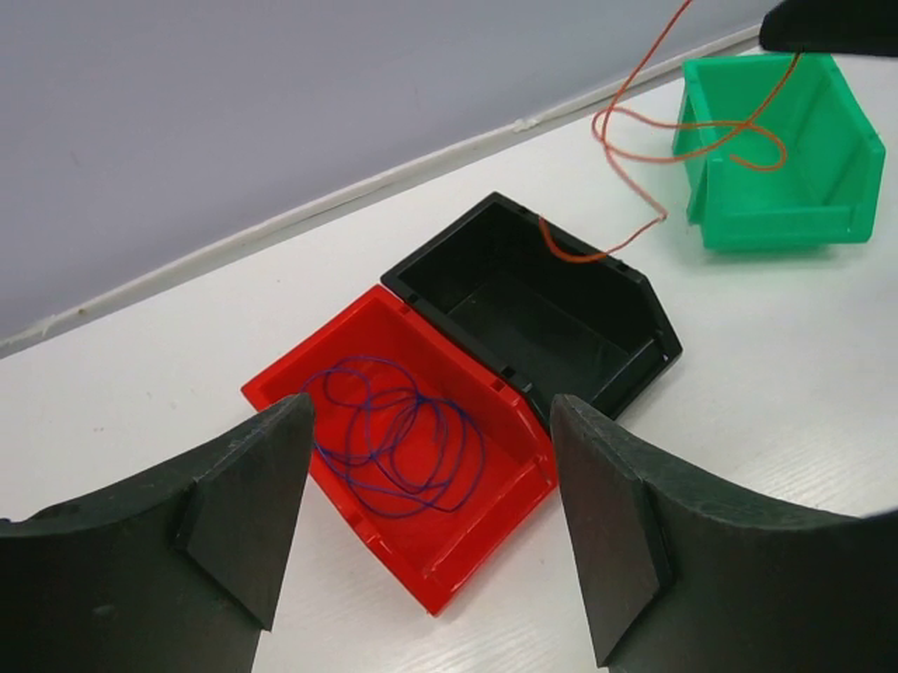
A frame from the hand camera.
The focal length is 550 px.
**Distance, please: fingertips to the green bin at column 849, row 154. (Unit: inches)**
17.5 inches

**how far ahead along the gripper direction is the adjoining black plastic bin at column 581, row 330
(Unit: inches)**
7.8 inches

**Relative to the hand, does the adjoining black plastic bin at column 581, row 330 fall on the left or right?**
right

